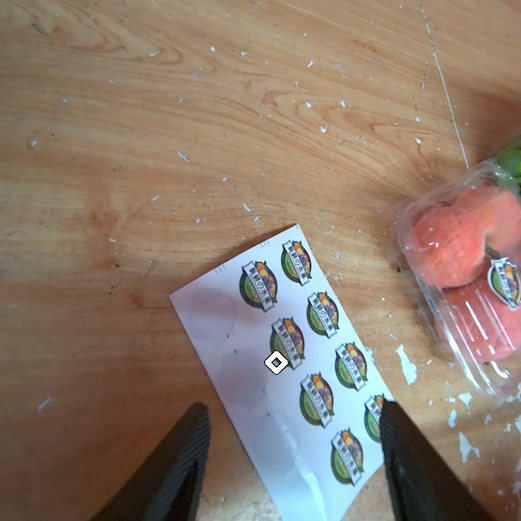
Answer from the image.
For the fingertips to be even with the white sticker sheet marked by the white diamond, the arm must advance 0.040m.
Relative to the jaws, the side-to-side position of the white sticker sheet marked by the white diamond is 0.007m left.
